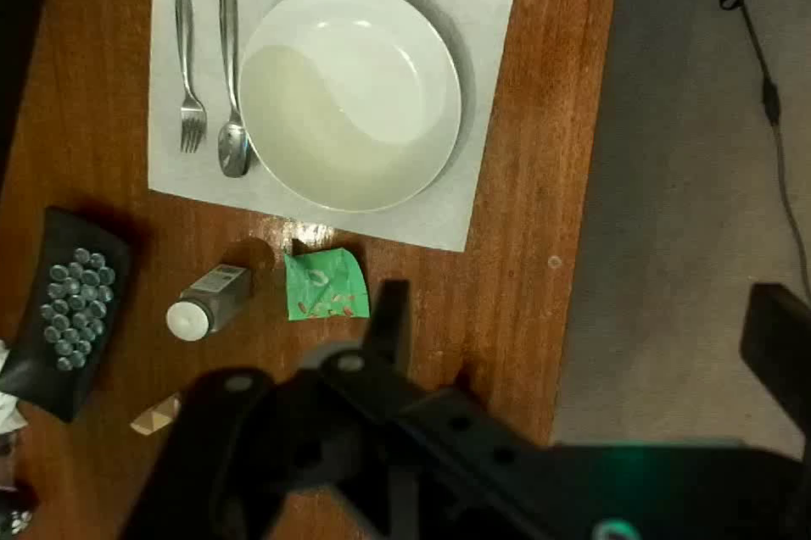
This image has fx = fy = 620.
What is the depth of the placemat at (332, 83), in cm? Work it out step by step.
Physical size ≈ 35.2 cm
Opposite edges: (150, 49), (490, 114)
Size in pixels = √((490 − 150)² + (114 − 49)²) = 346 px
Depth = focal length × physical size / size in pixels = 620 × 35.2 / 346 = 63.1 cm
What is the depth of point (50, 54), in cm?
64.7
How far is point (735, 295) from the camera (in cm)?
142.2
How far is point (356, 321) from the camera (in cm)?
70.0
